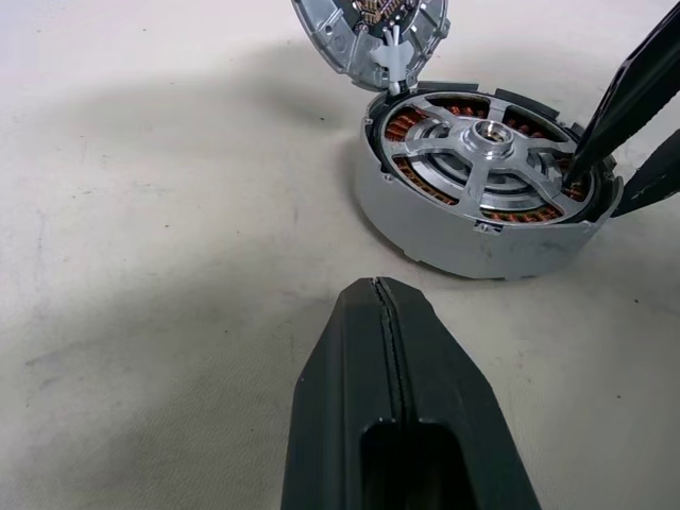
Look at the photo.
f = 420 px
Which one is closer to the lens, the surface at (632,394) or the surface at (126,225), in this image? The surface at (632,394)
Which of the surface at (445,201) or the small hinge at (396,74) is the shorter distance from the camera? The surface at (445,201)
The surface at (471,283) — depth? 142 millimeters
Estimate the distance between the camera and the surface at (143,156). 169 millimeters
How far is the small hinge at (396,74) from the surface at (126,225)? 114 millimeters
